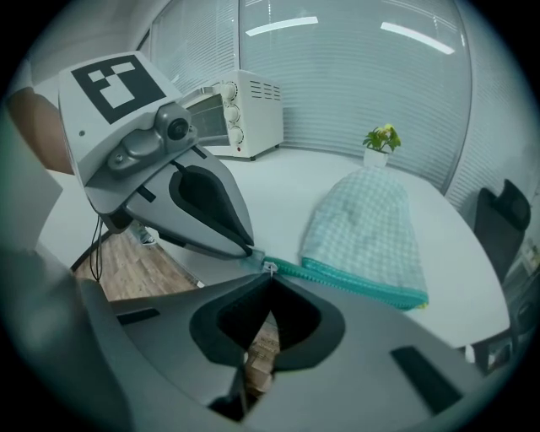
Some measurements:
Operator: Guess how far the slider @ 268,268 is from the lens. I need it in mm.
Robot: About 115 millimeters.
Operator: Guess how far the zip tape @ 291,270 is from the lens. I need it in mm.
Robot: About 114 millimeters.
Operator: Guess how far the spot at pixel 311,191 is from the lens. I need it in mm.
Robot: About 237 millimeters.
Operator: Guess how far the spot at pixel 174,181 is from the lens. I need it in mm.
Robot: About 80 millimeters.
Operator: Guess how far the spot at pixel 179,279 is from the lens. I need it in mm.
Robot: About 945 millimeters.
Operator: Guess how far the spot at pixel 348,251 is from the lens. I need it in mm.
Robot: About 115 millimeters.
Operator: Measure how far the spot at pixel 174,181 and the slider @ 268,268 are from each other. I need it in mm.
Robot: About 109 millimeters.
